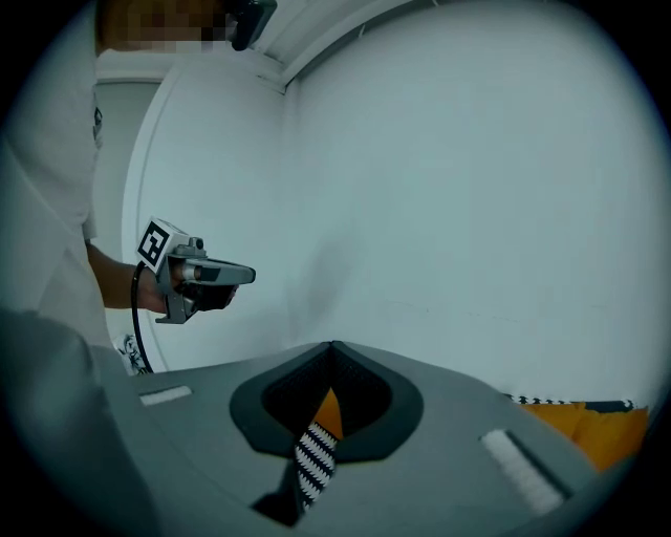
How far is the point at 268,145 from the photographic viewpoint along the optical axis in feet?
3.328

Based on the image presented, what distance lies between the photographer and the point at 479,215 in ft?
1.366

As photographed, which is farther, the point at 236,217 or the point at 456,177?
the point at 236,217

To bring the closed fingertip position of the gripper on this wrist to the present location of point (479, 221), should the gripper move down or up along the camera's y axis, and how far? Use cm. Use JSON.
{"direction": "up", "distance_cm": 20.8}

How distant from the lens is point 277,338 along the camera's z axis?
1.177m

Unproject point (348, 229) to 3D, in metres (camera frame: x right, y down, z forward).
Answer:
(0.063, -0.194, 0.788)

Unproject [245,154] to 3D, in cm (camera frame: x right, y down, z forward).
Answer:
(-65.3, -81.5, 91.0)

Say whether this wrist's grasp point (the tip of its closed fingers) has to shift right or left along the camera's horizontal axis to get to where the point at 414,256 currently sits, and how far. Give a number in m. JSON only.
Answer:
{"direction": "right", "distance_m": 0.318}

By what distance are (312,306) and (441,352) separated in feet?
2.473

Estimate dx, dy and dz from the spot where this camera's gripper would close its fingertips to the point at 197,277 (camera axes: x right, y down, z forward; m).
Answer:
(-0.195, -0.038, 0.081)

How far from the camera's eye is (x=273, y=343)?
45.31 inches

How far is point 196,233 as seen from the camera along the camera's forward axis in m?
0.769

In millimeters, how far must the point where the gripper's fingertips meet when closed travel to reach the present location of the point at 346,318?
766

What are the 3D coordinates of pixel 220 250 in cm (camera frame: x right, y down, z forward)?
(-73.9, -11.1, 88.1)

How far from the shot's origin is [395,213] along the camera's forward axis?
0.627 metres

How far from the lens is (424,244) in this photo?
0.562 m

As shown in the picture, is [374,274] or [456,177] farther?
[374,274]

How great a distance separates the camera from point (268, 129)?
0.988 meters

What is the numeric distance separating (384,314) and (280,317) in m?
0.855

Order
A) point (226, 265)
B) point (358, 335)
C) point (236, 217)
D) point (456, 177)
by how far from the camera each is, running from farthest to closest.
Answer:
1. point (236, 217)
2. point (358, 335)
3. point (456, 177)
4. point (226, 265)

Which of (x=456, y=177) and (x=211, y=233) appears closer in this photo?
(x=456, y=177)

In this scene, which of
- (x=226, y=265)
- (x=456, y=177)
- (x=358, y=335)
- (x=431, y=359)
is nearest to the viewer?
(x=226, y=265)

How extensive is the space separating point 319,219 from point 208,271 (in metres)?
0.776

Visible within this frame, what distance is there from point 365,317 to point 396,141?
0.848 meters

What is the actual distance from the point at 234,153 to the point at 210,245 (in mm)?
667

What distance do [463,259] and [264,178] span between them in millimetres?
1299

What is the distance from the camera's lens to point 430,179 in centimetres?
51.5
